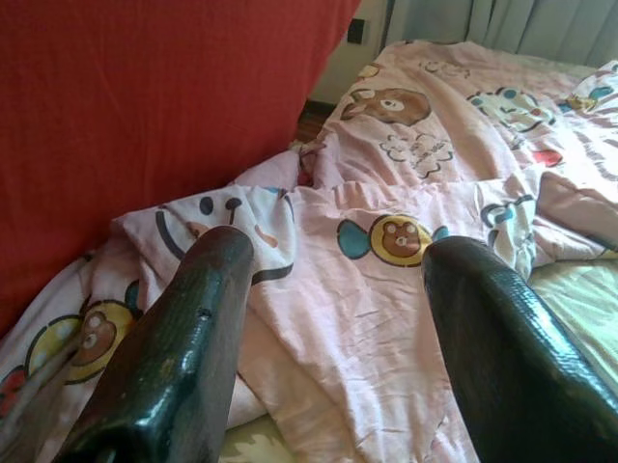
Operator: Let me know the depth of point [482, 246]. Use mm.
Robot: That's 89 millimetres.
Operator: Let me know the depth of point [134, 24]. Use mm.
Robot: That's 266 millimetres.
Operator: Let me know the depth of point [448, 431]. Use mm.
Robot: That's 342 millimetres.
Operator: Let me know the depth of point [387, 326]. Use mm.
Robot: That's 398 millimetres.
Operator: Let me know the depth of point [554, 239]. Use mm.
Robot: That's 526 millimetres.
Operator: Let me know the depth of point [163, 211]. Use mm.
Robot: That's 407 millimetres.
